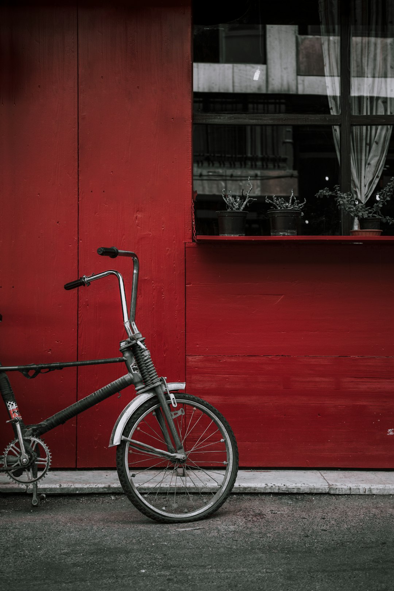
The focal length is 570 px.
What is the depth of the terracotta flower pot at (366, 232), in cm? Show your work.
Edges: (350, 233), (382, 233)
Real size ≈ 25.3 cm
Size in pixels = 382 − 350 = 32 px
Depth = focal length × real size ÷ size in pixels = 570 × 25.3 ÷ 32 = 450.7 cm
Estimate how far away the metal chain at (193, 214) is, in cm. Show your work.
Edges: (194, 192), (193, 241)
Real size ≈ 39.4 cm
Size in pixels = √((194 − 193)² + (241 − 192)²) = 49 px
Depth = focal length × real size ÷ size in pixels = 570 × 39.4 ÷ 49 = 458.3 cm
